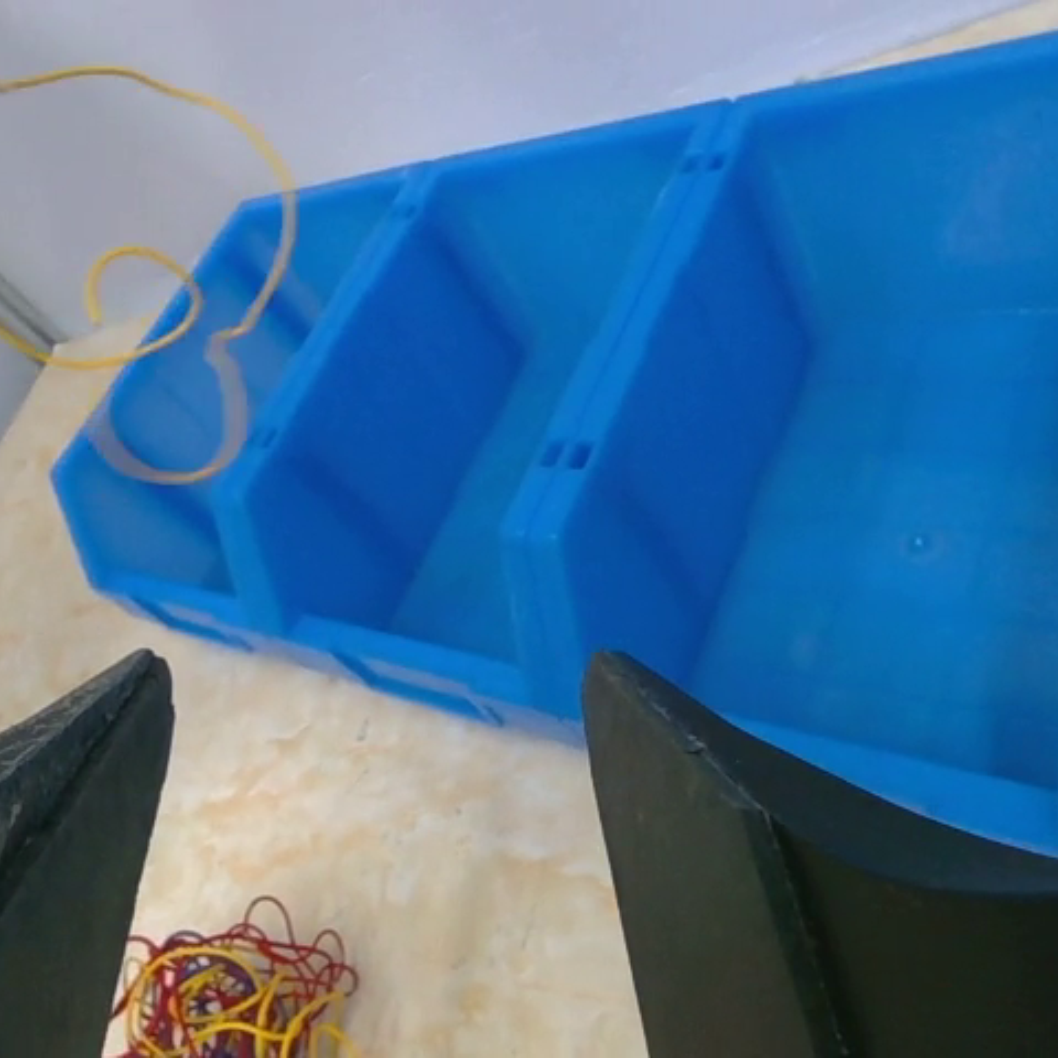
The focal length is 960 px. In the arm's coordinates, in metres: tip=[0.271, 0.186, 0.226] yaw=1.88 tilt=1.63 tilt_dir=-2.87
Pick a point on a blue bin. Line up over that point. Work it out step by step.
Blue bin: pixel (719, 369)
Spot straight below the gripper: (770, 1031)
Error right in the image ≈ 0.056 m, after correcting for the viewing angle (in raw pixels, the point is left of the landing spot)
Error up in the image ≈ 0.198 m
Image right, in the arm's axes = (cos(yaw), sin(yaw)) = (cos(1.88), sin(1.88)) = (-0.304, 0.953)
Image up, in the arm's axes = (-sin(yaw), cos(yaw)) = (-0.953, -0.304)
Move = error right * image right + error up * image up = 0.056 * (-0.304, 0.953) + 0.198 * (-0.953, -0.304) = (-0.206, -0.007) m
Goal = tip + move = (0.271, 0.186) + (-0.206, -0.007) = (0.065, 0.179) m
Distance to move = sqrt((-0.206)^2 + (-0.007)^2) = 0.206 m
Lined up before the move (within 0.02 m)? 0.206 >= 0.02, so no
